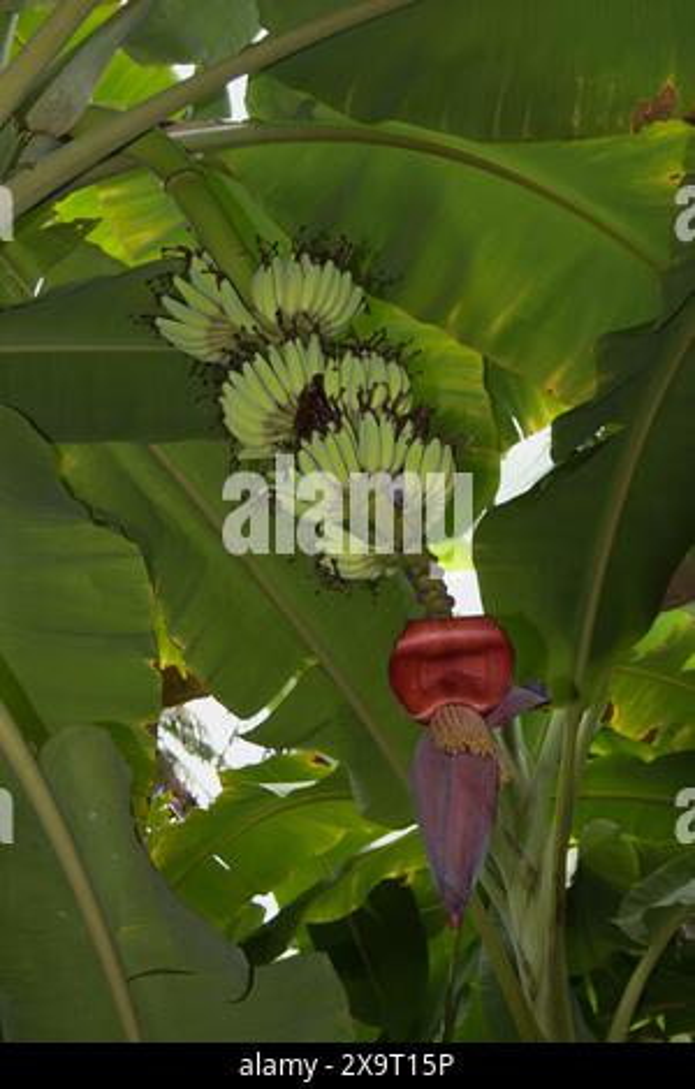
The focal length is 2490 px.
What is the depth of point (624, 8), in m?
3.792
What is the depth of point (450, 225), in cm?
403.7
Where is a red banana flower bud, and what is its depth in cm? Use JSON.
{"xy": [455, 740], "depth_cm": 285.9}
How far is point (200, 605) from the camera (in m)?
4.117
